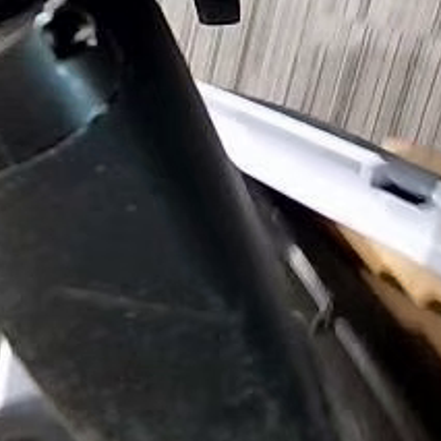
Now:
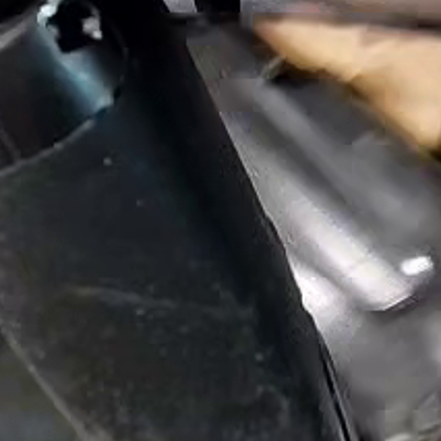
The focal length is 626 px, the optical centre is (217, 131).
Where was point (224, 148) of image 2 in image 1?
on the gripper
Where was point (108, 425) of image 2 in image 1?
on the gripper
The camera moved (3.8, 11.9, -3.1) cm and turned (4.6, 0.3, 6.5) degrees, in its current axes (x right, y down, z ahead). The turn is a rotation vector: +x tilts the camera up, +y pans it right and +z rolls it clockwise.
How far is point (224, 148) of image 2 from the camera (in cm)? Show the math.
Match in image 1: it moves with the camera, so can't triangulate
Depth ≈ 7.7 cm
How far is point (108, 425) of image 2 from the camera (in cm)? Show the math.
Match in image 1: it moves with the camera, so can't triangulate
Depth ≈ 8.1 cm
